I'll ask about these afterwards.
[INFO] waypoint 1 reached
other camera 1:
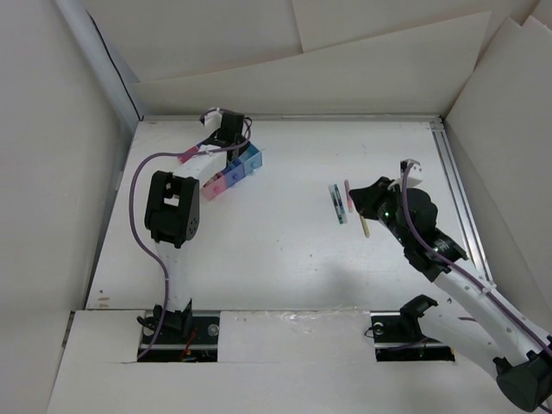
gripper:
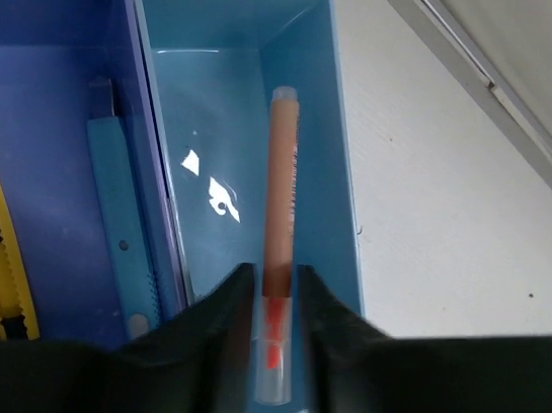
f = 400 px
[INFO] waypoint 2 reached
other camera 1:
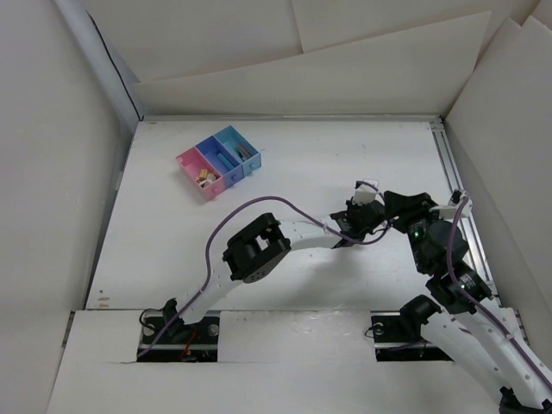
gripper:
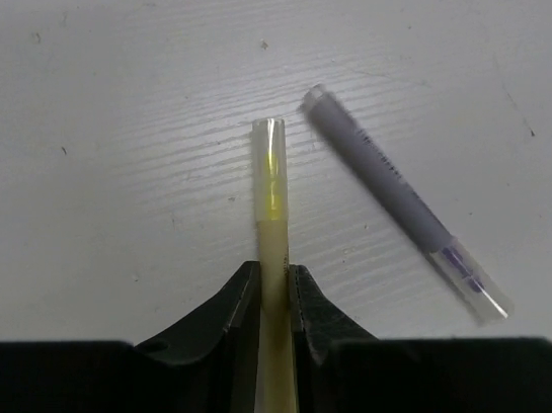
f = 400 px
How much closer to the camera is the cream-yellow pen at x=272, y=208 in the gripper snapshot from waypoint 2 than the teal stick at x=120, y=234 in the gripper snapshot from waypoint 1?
3.1 cm
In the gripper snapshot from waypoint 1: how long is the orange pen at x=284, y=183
11.5 cm
